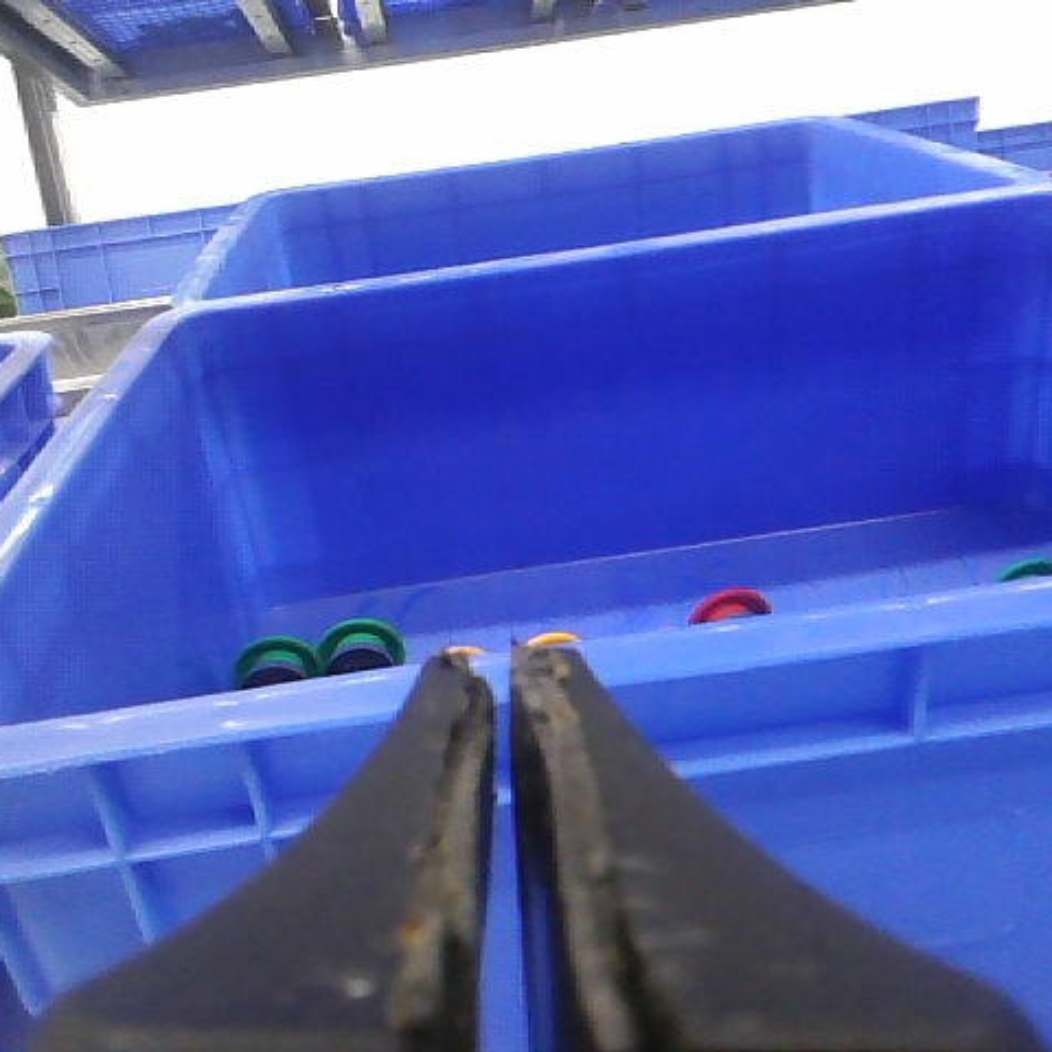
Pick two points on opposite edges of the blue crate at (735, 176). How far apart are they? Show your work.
Physical span ≈ 42.9 cm
Edges: (207, 250), (947, 148)
Apparent span = sqrt((947 - 207)^2 + (250 - 148)^2) = 747 px
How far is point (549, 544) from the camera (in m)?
0.547
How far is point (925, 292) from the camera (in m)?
0.505
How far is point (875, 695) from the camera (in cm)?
21.8
